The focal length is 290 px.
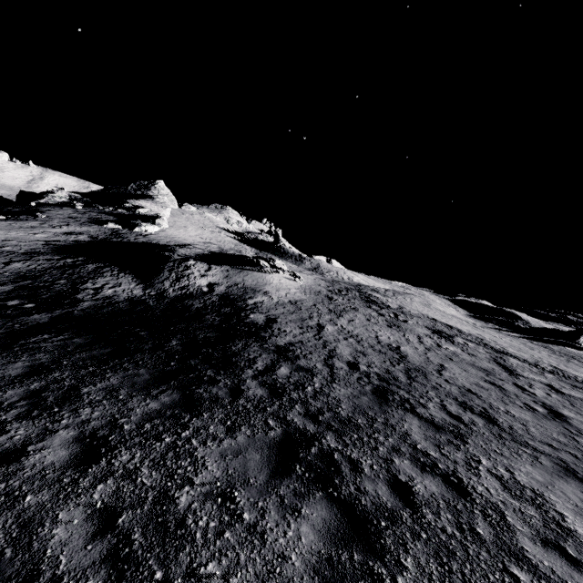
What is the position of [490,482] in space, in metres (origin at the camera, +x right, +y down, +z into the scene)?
(3.54, 3.40, 5.19)

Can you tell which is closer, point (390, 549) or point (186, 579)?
point (186, 579)

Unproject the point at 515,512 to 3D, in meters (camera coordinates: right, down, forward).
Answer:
(3.47, 3.43, 4.53)

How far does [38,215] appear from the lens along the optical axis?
1465 inches

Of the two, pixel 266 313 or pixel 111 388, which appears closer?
pixel 111 388

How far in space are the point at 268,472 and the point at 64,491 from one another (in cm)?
269

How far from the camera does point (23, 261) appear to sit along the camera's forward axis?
780 inches

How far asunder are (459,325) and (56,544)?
31245 mm

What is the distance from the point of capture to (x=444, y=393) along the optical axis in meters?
9.44

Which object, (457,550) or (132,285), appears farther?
(132,285)

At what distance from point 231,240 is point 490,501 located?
61.5 m

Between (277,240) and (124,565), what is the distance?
69102 millimetres

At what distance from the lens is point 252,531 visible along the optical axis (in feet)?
11.6

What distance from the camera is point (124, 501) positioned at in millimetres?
3680

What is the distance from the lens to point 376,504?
14.0 feet

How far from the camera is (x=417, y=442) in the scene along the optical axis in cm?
614

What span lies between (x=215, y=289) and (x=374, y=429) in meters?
17.6

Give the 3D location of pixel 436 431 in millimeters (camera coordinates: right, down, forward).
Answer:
(3390, 3262, 6801)

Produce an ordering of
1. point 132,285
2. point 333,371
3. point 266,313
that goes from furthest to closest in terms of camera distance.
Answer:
point 132,285 → point 266,313 → point 333,371

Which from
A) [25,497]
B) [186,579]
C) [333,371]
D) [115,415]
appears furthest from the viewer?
[333,371]

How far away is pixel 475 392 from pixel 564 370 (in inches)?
545

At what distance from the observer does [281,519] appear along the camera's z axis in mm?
3770

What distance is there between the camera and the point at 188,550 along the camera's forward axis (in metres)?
3.18
